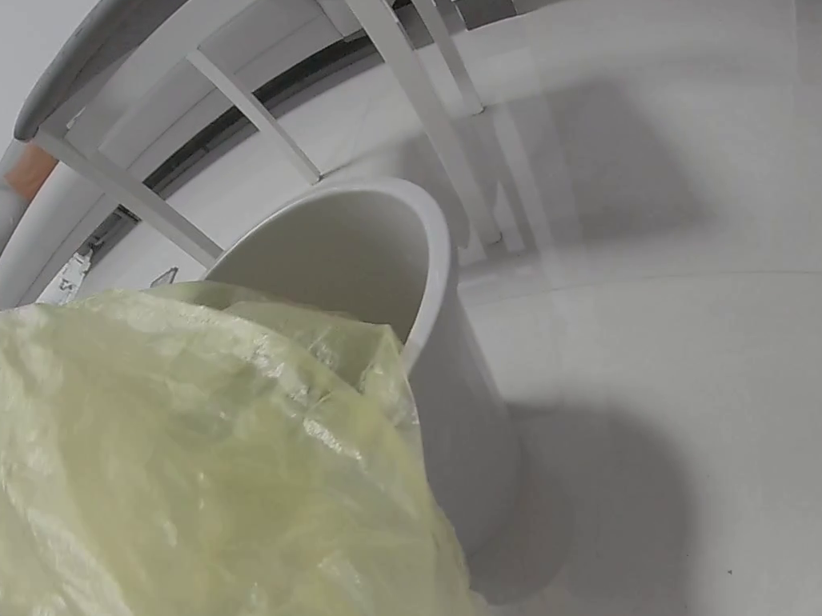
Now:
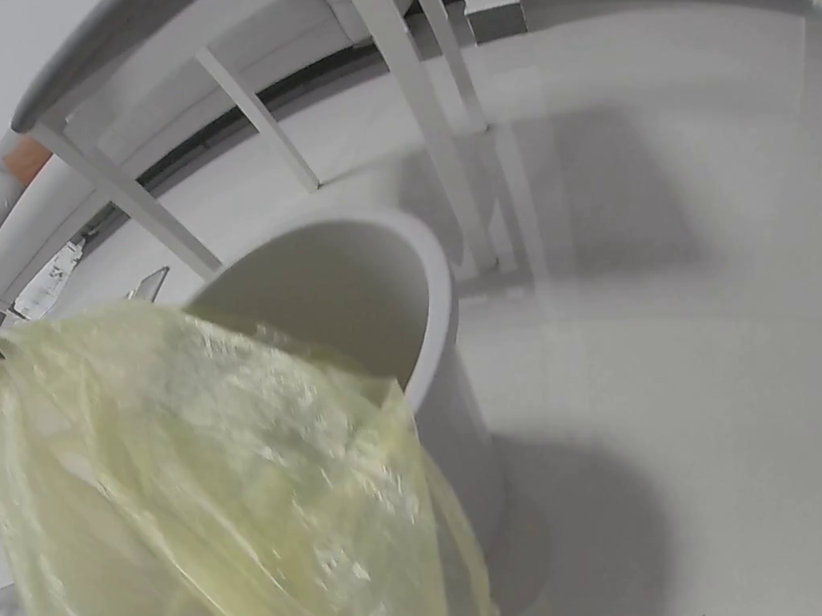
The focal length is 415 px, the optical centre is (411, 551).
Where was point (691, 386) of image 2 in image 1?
[703, 344]
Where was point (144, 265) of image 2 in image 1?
[153, 267]
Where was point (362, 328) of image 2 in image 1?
[368, 300]
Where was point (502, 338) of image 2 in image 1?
[510, 309]
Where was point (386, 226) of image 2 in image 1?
[384, 192]
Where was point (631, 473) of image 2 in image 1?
[649, 433]
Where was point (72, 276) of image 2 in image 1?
[82, 286]
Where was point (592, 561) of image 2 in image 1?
[613, 523]
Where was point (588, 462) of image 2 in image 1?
[604, 424]
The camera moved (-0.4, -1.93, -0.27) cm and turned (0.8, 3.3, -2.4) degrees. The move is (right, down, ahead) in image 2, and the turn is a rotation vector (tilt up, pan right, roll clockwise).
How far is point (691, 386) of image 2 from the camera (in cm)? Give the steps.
Same point in image 1: (703, 344)
Lens distortion: too large to triangulate
Depth by eye ≈ 32.0 cm
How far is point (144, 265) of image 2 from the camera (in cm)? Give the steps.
Same point in image 1: (153, 267)
Lens distortion: too large to triangulate
Depth by eye ≈ 90.4 cm
